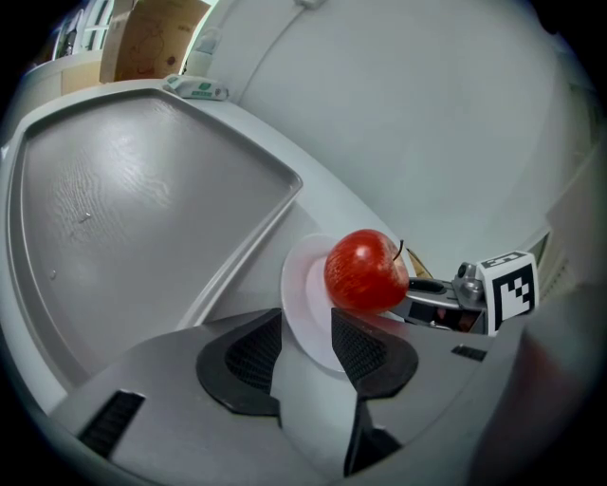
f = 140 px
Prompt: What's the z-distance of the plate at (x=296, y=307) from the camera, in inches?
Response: The camera is 4.8 inches from the plate at (x=296, y=307).

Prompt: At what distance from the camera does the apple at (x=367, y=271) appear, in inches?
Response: Approximately 4.9 inches.

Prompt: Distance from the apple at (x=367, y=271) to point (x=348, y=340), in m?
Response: My estimate is 0.069 meters.

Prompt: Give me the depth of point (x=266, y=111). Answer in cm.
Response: About 41.8 centimeters.

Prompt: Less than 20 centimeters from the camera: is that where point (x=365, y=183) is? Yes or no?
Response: No.

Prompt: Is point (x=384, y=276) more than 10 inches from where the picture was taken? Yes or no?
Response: No.

